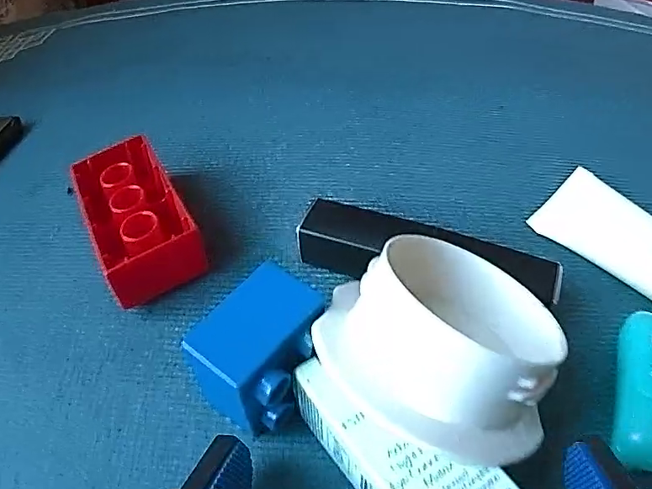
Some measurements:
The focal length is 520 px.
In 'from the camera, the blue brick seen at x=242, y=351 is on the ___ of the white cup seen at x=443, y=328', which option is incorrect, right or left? right
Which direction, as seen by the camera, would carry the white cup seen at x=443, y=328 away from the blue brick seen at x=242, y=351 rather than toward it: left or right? right
